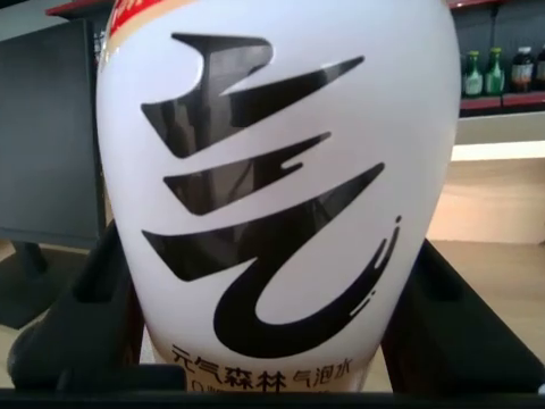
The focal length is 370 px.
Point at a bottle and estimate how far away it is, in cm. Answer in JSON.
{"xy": [522, 61], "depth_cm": 156.8}
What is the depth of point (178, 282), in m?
0.070
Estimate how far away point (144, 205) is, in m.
0.065
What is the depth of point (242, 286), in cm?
6.7
